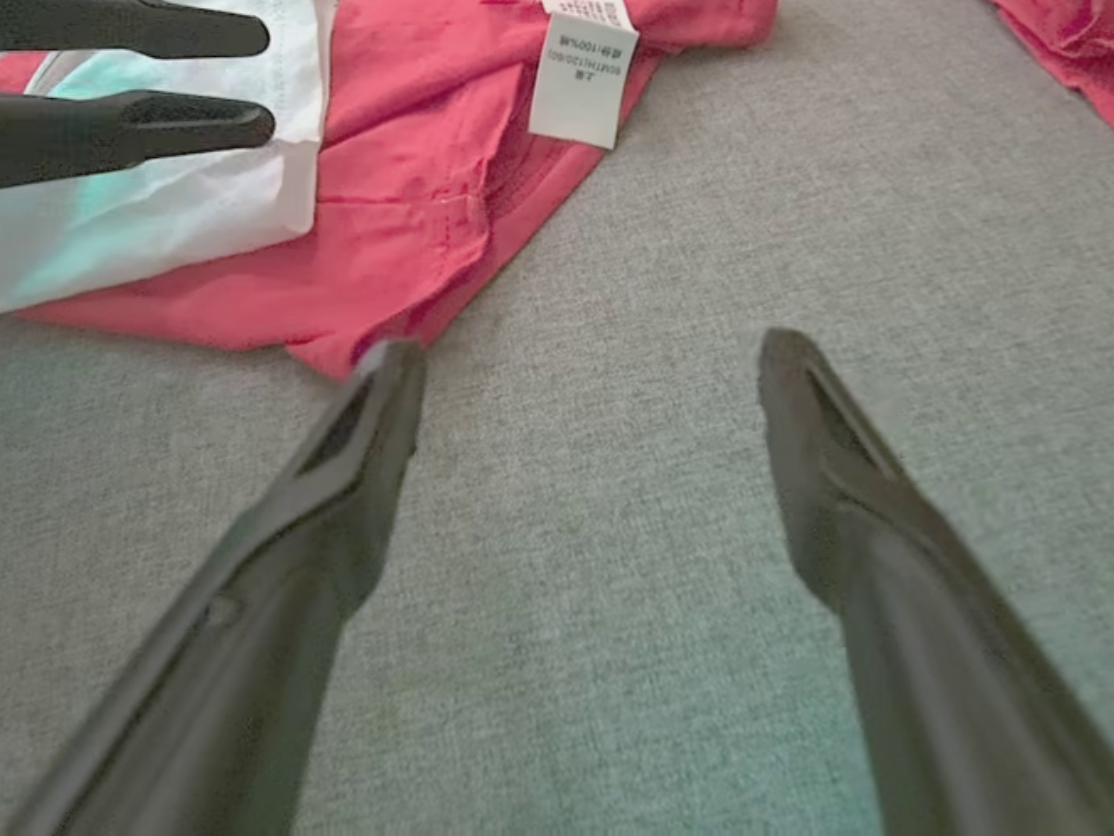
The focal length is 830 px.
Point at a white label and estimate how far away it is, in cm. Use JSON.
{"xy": [587, 54], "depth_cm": 23.1}
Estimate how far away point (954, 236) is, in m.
0.196
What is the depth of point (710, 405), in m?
0.175
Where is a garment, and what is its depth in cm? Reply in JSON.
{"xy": [445, 184], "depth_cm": 20.9}
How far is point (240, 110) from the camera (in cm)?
18.8
